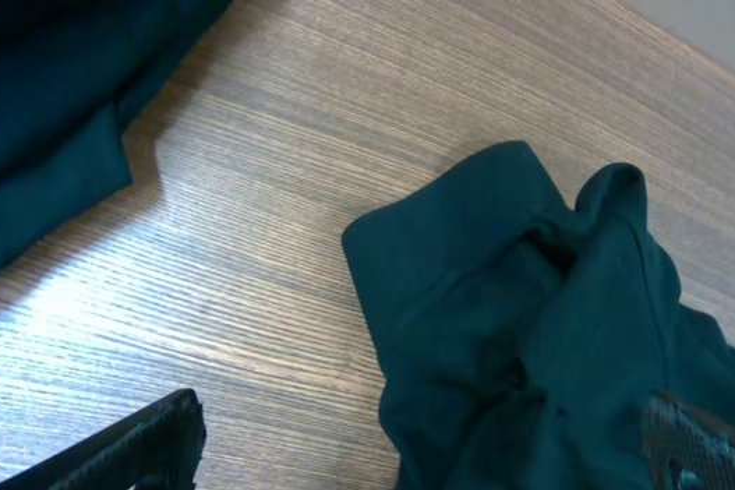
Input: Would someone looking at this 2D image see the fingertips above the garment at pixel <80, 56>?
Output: no
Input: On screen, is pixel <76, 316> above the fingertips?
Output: yes
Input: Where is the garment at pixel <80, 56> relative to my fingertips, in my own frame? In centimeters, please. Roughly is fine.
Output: left 15, up 6, forward 14
